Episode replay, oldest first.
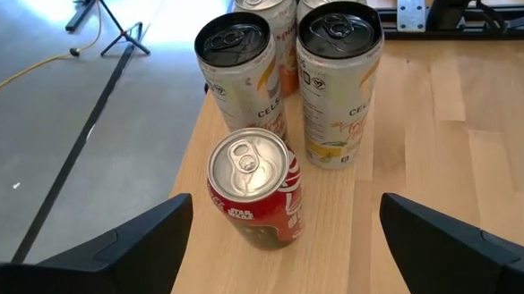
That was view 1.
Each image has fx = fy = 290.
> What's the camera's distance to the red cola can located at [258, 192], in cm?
~17.6 cm.
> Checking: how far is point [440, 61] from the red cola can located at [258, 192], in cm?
~52.8 cm.
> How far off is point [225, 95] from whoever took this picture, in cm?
~21.5 cm.
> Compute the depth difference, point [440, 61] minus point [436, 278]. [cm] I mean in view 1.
~46.5 cm.
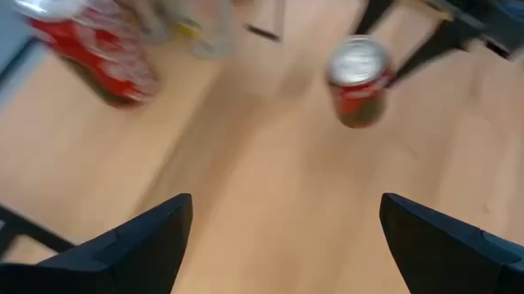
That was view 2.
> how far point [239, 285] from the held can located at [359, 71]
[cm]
~29.9 cm.
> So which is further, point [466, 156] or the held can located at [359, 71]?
Point [466, 156].
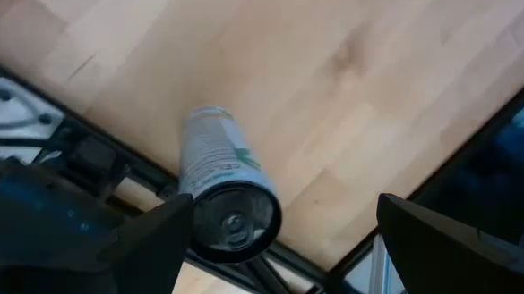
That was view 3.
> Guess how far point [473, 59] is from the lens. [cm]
~34.7 cm.
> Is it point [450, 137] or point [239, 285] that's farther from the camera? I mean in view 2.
Point [450, 137].
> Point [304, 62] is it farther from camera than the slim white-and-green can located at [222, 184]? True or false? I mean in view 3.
True.
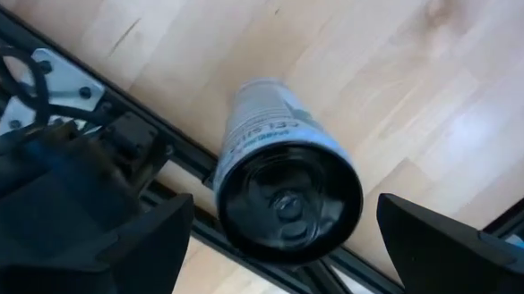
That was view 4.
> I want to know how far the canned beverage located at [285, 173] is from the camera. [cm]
~10.2 cm.
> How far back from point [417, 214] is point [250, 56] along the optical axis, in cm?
~15.0 cm.
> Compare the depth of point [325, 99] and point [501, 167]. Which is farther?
Point [501, 167].
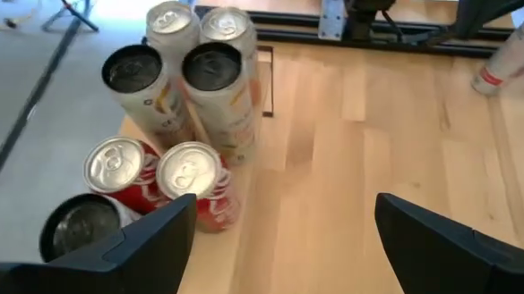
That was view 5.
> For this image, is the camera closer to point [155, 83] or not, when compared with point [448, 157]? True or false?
True.
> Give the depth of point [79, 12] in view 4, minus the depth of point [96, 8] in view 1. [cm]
-223.6 cm.
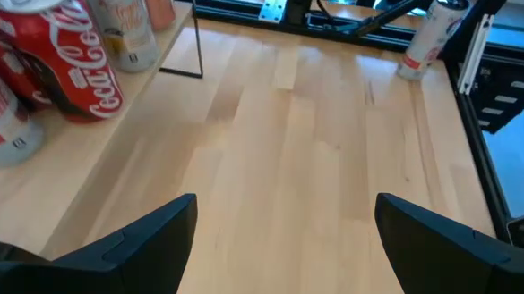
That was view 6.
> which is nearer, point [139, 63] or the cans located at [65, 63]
The cans located at [65, 63].
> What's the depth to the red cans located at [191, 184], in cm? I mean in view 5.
~23.5 cm.
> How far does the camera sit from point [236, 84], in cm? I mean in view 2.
~48.1 cm.
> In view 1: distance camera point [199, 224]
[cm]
~29.6 cm.
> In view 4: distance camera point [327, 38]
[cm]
~23.4 cm.
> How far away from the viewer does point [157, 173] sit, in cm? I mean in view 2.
~28.1 cm.
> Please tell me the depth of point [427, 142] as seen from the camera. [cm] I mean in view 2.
~44.4 cm.
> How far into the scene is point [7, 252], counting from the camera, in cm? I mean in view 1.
~140.6 cm.
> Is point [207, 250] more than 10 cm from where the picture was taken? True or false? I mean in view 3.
True.
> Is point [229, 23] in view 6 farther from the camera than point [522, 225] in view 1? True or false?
True.
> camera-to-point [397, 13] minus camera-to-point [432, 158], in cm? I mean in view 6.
~11.1 cm.
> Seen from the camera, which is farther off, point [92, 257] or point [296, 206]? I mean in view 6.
Point [296, 206].
